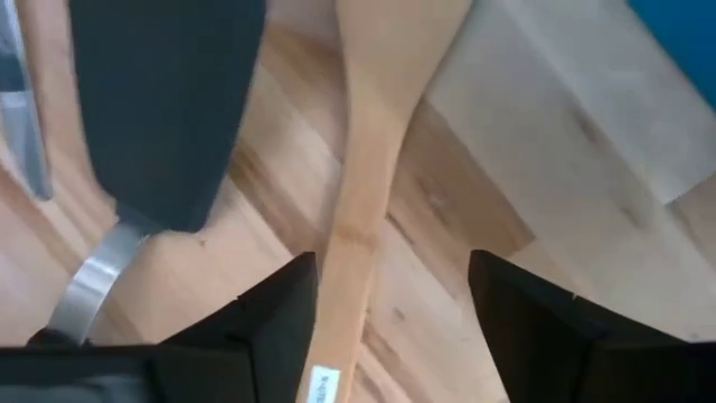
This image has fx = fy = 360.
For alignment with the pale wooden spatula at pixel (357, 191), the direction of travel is left.
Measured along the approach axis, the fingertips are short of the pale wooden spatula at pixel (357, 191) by 0.050 meters.
